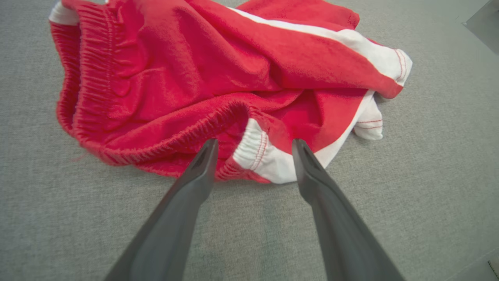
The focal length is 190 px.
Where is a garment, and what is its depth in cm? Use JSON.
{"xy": [218, 70], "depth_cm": 12.4}
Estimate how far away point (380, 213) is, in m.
0.152
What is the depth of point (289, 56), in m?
0.129
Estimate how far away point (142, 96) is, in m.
0.116
